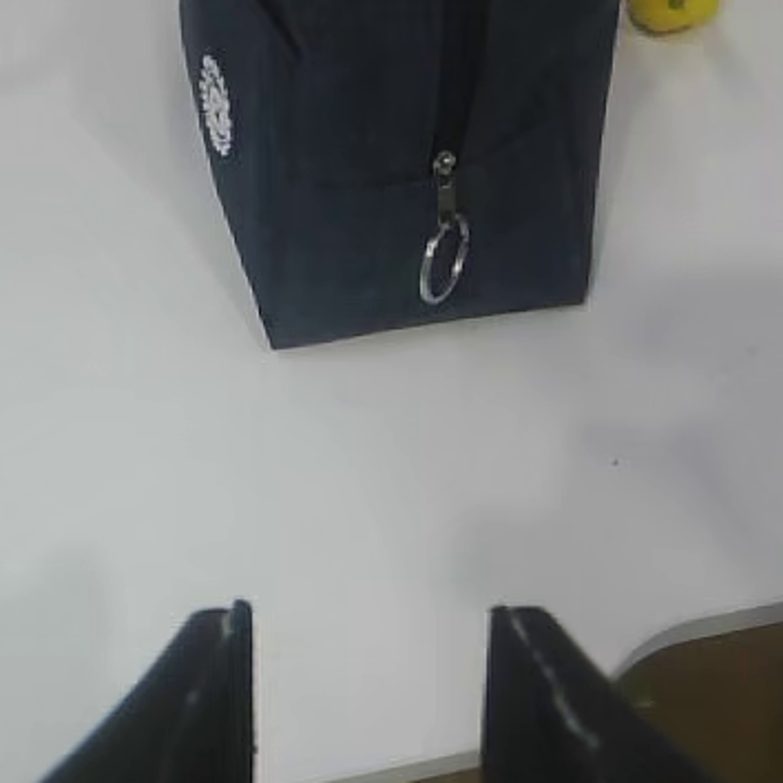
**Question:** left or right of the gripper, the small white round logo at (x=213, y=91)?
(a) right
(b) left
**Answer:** (b)

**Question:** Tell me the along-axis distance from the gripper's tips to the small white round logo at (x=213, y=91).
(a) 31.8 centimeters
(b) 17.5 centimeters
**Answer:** (a)

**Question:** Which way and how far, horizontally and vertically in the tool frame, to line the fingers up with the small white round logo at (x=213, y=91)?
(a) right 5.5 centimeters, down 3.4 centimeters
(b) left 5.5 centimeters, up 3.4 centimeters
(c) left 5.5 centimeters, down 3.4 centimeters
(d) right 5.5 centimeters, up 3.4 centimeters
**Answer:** (b)

